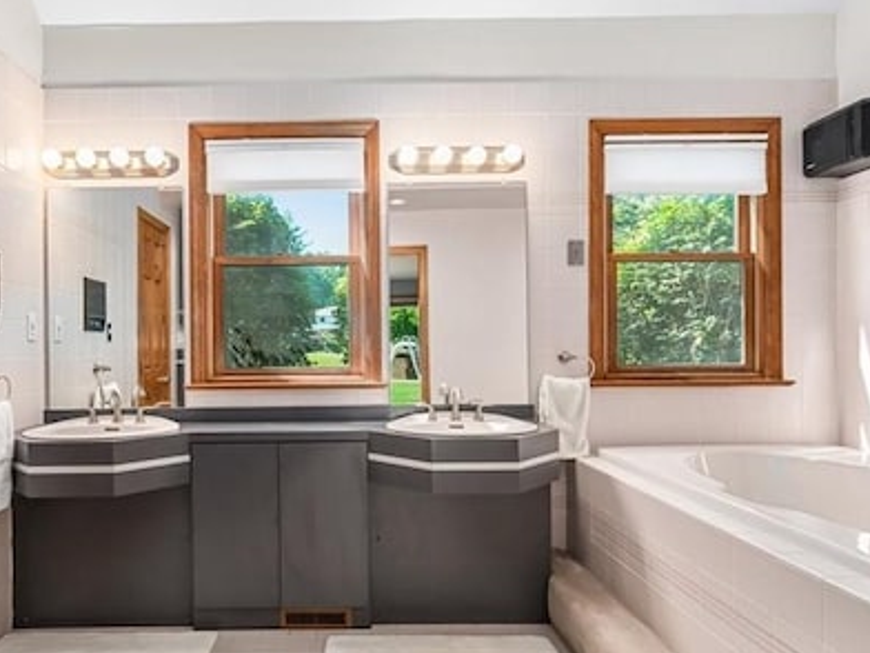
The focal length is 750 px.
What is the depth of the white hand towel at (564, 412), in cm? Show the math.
Endpoints: (567, 376), (565, 458)
True size ~ 34.4 cm
Apparent size = sqrt((567 - 565)**2 + (458 - 376)**2) = 82 px
Depth = focal length * true size / apparent size = 750 * 34.4 / 82 = 314.6 cm
